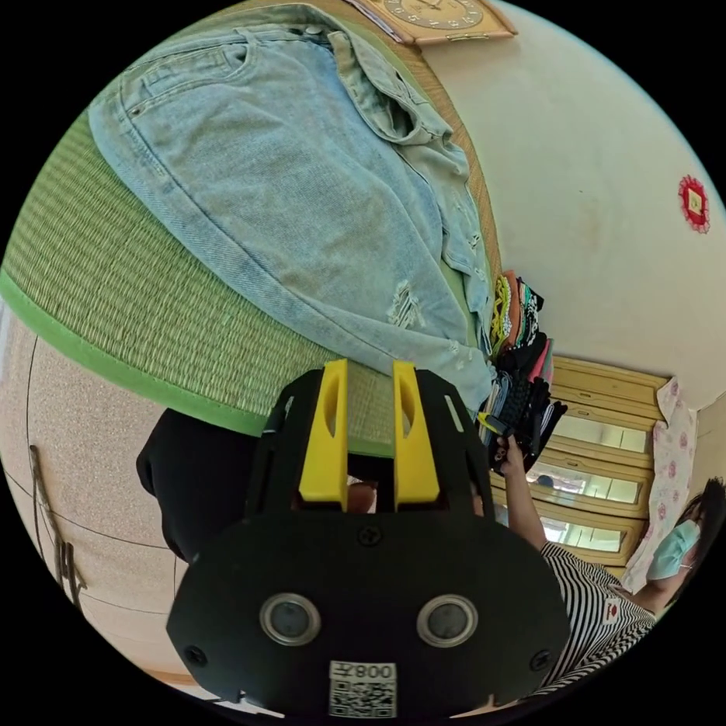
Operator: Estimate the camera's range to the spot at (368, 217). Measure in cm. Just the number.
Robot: 17.0
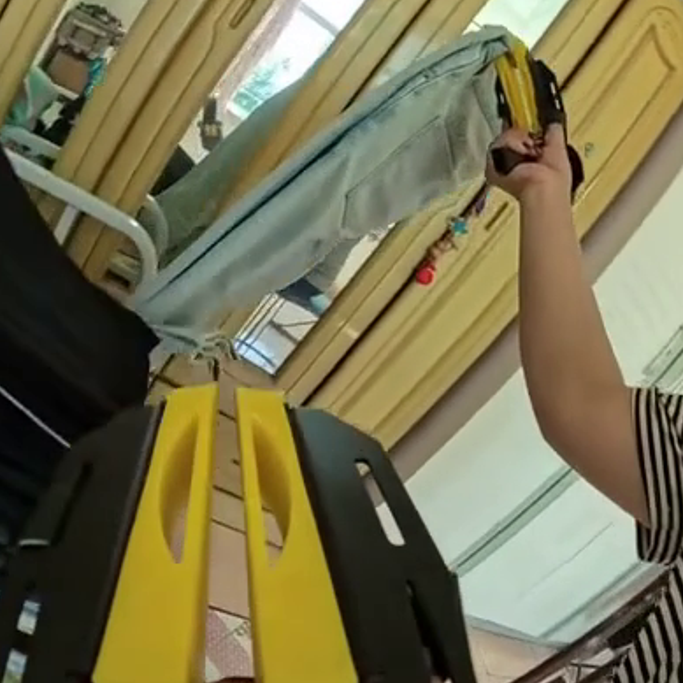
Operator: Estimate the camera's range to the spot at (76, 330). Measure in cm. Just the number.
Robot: 41.5
